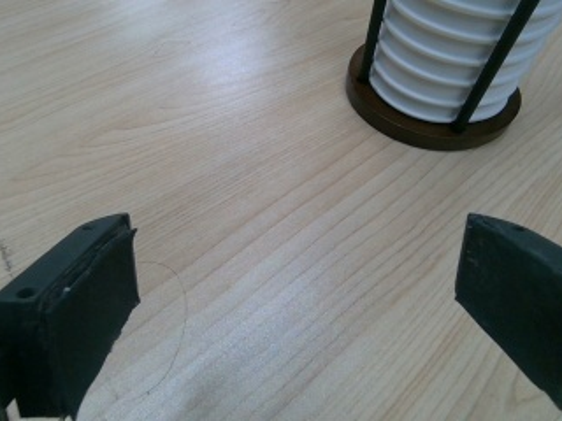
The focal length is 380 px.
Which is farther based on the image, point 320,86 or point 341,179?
point 320,86

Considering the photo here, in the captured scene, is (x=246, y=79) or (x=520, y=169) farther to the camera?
(x=246, y=79)

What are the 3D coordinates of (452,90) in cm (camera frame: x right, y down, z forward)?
(9.0, -6.4, 20.7)

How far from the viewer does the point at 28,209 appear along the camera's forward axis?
7.42 inches

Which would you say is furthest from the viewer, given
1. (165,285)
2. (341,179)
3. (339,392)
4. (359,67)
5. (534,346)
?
(359,67)

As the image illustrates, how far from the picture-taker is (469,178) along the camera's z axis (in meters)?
0.218

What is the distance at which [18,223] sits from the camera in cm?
18.4

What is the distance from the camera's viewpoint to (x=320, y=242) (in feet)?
0.619

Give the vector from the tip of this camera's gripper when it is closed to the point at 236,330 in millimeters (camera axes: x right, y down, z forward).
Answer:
(-22, 44, 48)

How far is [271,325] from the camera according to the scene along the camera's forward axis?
164 millimetres

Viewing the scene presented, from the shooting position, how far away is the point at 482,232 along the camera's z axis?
92 millimetres

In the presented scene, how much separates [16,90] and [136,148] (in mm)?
103

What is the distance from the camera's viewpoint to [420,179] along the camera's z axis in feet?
0.708

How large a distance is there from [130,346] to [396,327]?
0.113 meters

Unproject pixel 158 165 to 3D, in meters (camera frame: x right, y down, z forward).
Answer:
(-0.069, -0.025, 0.210)

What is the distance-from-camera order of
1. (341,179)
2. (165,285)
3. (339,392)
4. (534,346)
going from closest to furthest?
(534,346) → (339,392) → (165,285) → (341,179)

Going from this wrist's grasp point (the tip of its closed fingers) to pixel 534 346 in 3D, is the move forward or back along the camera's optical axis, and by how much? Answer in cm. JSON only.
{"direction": "back", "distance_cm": 3.6}

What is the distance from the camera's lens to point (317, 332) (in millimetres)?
164

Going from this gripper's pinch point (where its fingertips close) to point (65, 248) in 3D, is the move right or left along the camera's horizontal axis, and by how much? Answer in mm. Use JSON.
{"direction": "left", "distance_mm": 46}

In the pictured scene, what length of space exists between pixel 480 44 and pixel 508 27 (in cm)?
1.3

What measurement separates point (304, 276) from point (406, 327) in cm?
4.9

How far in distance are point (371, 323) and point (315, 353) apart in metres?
0.028

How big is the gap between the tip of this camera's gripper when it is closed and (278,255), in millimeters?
71

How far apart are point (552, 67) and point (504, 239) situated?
0.267 m

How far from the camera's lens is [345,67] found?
0.887ft

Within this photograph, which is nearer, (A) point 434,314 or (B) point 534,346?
(B) point 534,346

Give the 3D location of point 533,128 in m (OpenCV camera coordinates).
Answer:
(0.155, -0.050, 0.244)
